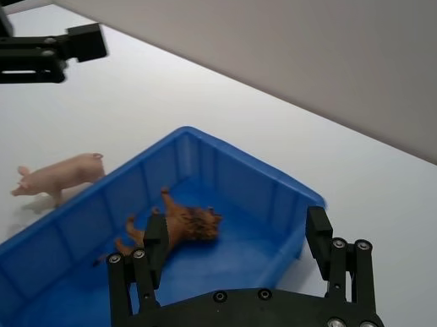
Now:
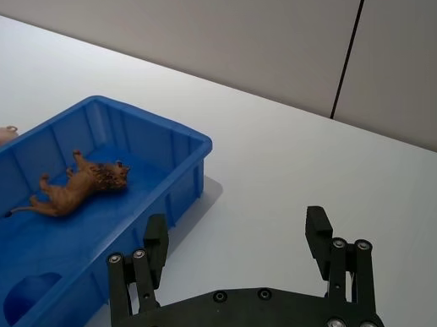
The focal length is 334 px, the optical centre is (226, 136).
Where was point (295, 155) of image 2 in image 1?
[404, 212]
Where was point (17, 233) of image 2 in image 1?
[100, 281]
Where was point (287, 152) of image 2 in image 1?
[395, 207]
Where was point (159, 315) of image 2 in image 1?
on the gripper
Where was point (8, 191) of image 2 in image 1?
[94, 232]
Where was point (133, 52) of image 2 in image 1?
[212, 65]
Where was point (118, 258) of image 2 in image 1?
on the gripper
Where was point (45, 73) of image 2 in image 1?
[122, 82]
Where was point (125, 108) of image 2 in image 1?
[221, 146]
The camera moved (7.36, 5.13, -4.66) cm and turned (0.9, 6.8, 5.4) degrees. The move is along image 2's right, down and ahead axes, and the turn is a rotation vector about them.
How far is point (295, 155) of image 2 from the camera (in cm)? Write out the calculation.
In image 1: (404, 212)
Lens distortion: small
Corrected for the turn = (404, 212) rotated by (-0.9, -6.8, -5.4) degrees = (363, 199)
Shift in x = 363 - 295 = 68 px
Pixels from centre = 363 - 226 = 137 px
Depth = (focal length * move right - pixels from centre * move ahead) / shift = (334 * 7.36 - 137 * (-4.66)) / 68 = (2458.24 - (-638.42)) / 68 = 3096.66 / 68 = 45.5 cm
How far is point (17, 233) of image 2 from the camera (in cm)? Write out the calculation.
In image 1: (100, 281)
Lens distortion: small
Corrected for the turn = (100, 281) rotated by (-0.9, -6.8, -5.4) degrees = (67, 309)
Shift in y = 309 - 233 = 76 px
Pixels from centre = 309 - 136 = 173 px
Depth = (focal length * move down - pixels from centre * move ahead) / shift = (334 * 5.13 - 173 * (-4.66)) / 76 = (1713.42 - (-806.18)) / 76 = 2519.6 / 76 = 33.2 cm
